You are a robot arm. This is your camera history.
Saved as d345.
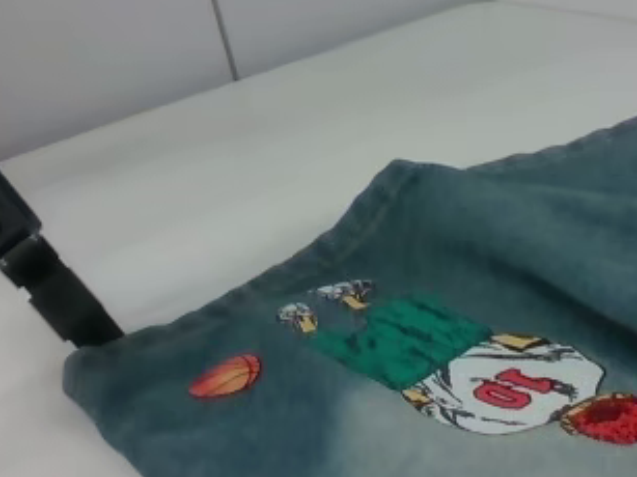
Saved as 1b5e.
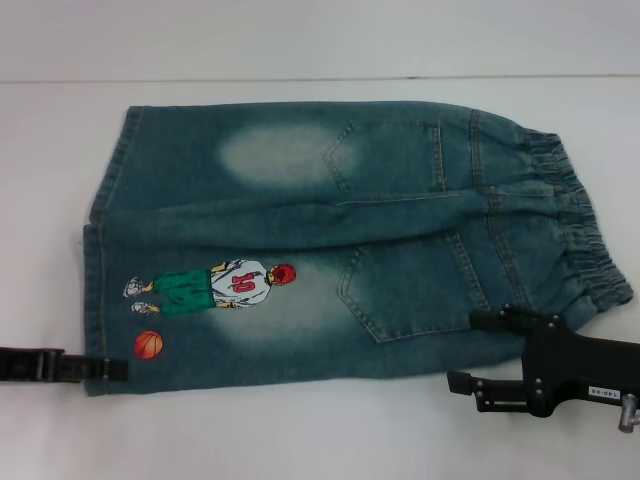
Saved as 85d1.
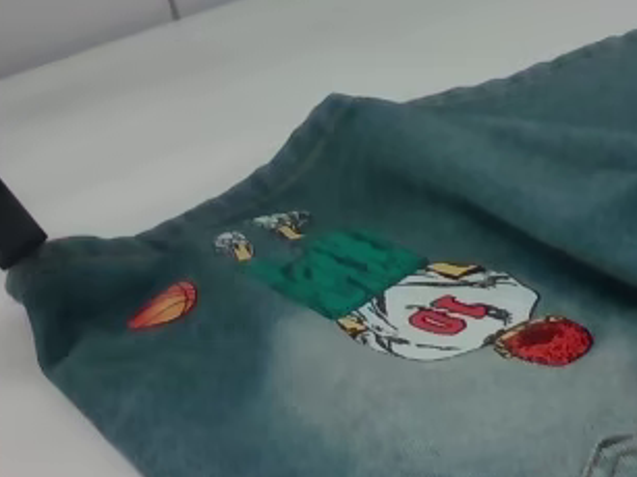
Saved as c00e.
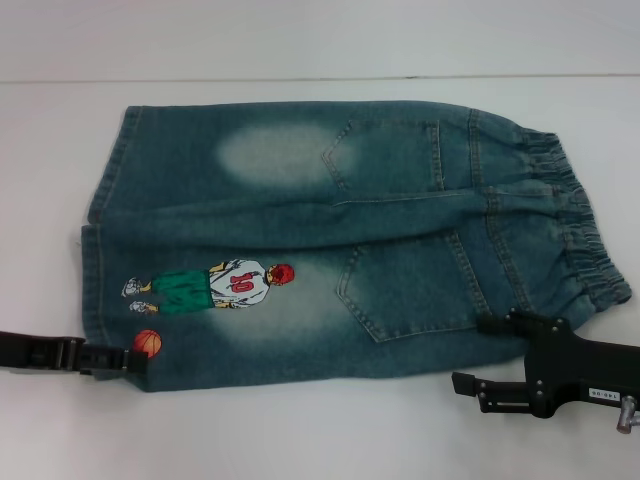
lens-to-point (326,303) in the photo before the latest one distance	42.1 centimeters.
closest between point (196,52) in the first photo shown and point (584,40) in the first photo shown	Point (584,40) in the first photo shown.
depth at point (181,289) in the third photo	45.8 centimeters.
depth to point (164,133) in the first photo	80.3 centimeters.
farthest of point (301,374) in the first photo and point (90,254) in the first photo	Point (90,254) in the first photo.
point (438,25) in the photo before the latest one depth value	70.8 centimeters.
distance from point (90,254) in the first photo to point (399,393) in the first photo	25.8 centimeters.
